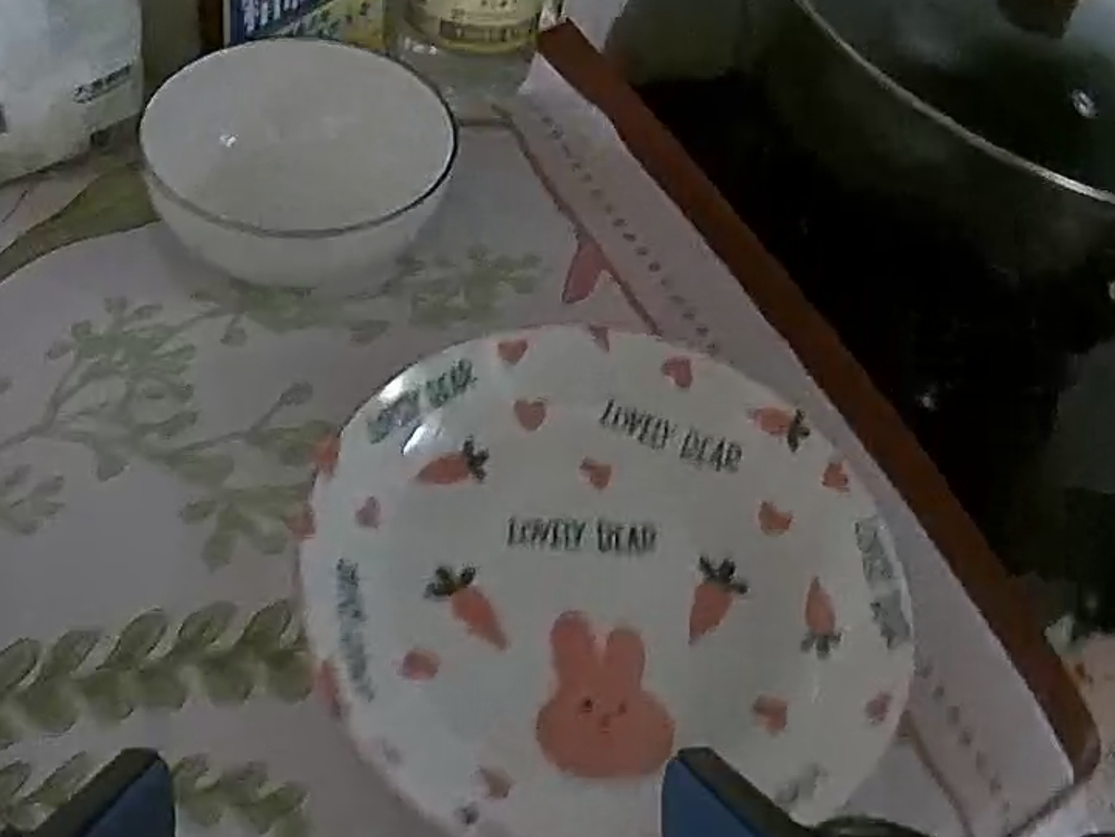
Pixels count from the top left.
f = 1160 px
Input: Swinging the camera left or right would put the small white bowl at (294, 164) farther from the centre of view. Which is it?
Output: Right.
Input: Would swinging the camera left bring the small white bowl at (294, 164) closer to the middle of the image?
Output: Yes.
